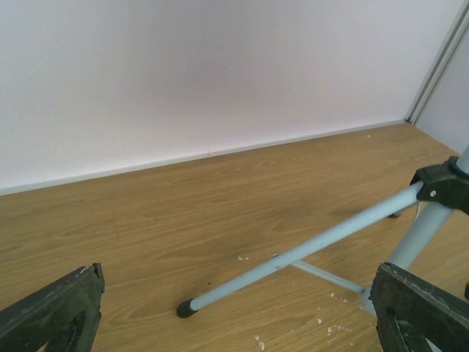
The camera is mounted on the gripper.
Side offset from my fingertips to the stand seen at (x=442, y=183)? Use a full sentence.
To be in line with the stand seen at (x=442, y=183), the fingertips should slide 16cm to the right.
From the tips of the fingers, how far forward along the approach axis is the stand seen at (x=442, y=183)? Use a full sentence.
Looking down the gripper's axis, the fingertips are behind the stand seen at (x=442, y=183) by 13cm.
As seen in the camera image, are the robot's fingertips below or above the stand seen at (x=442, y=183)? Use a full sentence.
The robot's fingertips appear below the stand seen at (x=442, y=183) in the camera image.
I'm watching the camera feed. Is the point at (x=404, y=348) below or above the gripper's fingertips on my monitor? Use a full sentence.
The point at (x=404, y=348) appears below the gripper's fingertips in the image.
